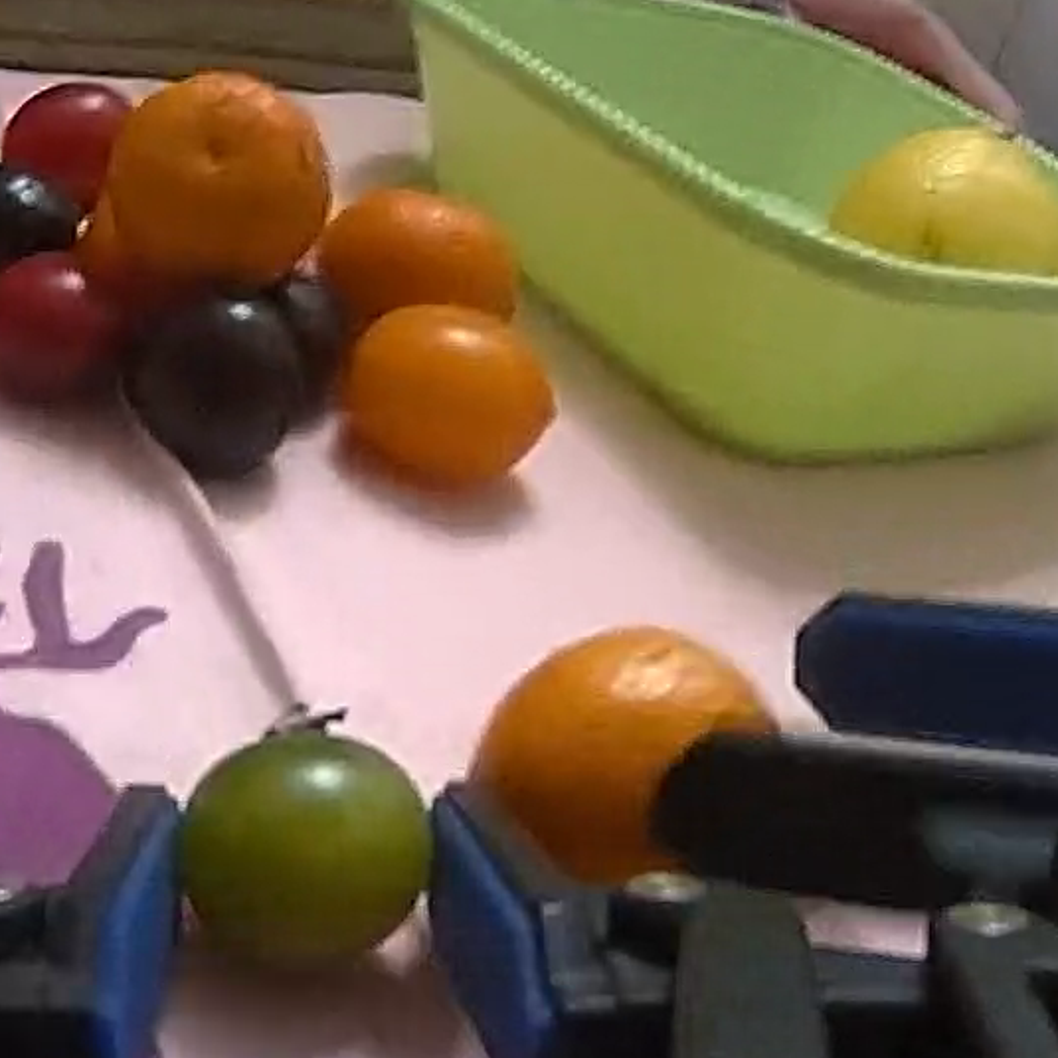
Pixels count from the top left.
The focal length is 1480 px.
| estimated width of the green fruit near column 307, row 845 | 2.6 cm |
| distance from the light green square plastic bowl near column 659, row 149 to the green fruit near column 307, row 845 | 16.5 cm |
